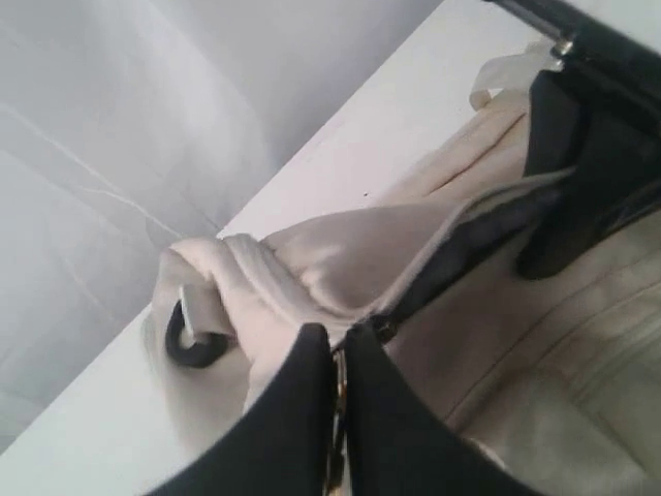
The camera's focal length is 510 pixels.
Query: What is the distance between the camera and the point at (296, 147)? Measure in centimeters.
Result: 85 centimetres.
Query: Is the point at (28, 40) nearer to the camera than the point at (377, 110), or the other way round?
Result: The point at (28, 40).
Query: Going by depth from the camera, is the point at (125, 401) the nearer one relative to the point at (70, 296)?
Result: Yes.
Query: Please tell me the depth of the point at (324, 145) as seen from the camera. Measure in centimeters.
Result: 76 centimetres.
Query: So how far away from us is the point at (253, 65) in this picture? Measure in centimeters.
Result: 75 centimetres.
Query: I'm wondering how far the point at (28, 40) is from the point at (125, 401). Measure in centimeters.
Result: 41 centimetres.
